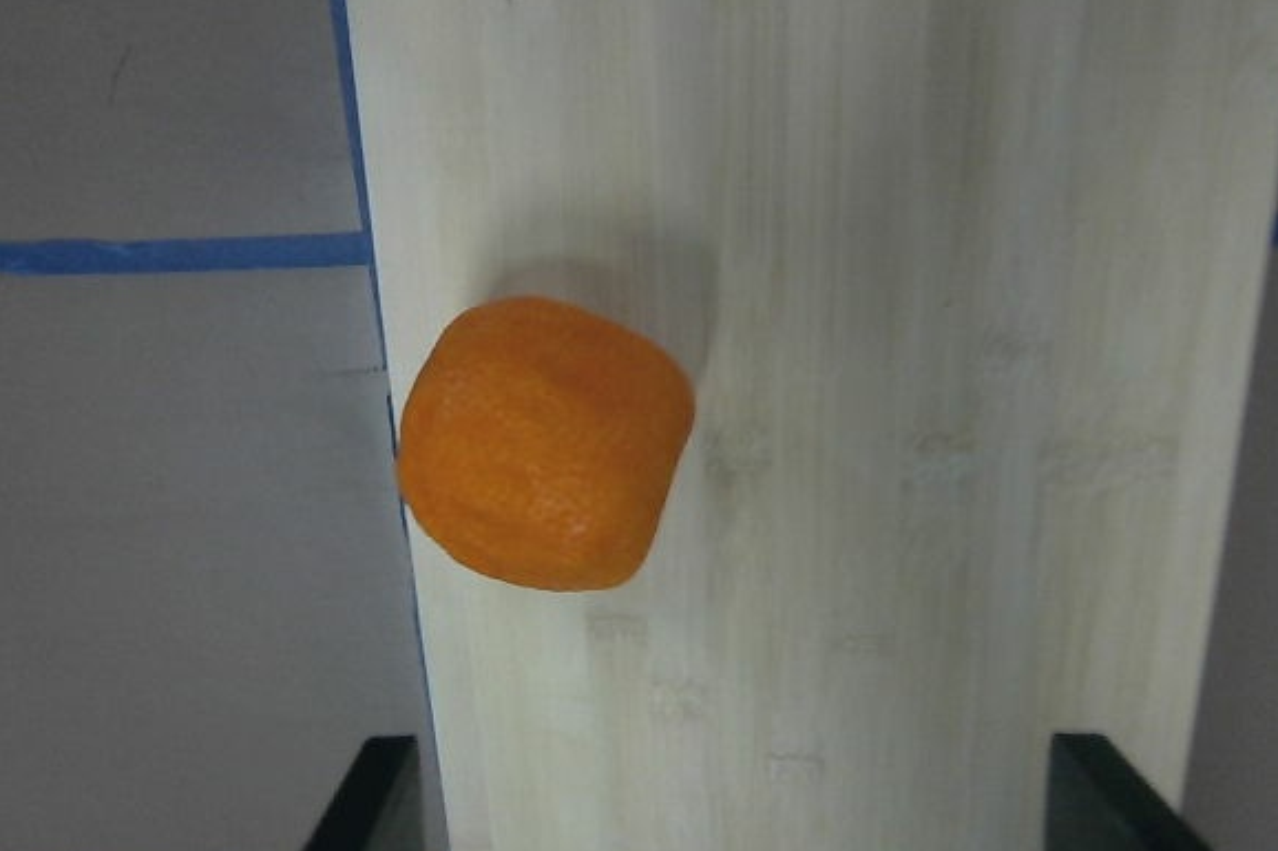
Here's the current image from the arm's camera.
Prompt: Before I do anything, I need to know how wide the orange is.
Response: 65 mm.

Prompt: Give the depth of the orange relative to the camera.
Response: 231 mm.

